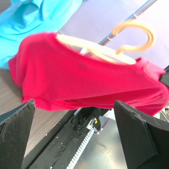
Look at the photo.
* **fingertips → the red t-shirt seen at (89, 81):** 6.7in
